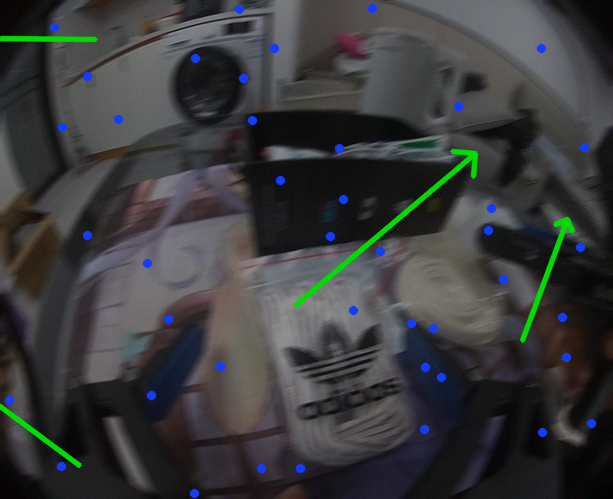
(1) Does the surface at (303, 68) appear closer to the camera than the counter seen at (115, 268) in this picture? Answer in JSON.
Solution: {"value": false}
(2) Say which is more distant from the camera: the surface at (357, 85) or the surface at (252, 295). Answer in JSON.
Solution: {"value": "surface at (357, 85)"}
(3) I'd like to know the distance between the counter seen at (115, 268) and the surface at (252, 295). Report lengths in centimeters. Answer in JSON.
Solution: {"value_cm": 13.0}
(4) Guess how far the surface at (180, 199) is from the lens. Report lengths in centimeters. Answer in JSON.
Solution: {"value_cm": 21.4}
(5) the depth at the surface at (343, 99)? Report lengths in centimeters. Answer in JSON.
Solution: {"value_cm": 89.5}
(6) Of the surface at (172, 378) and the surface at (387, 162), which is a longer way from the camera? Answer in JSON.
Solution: {"value": "surface at (387, 162)"}
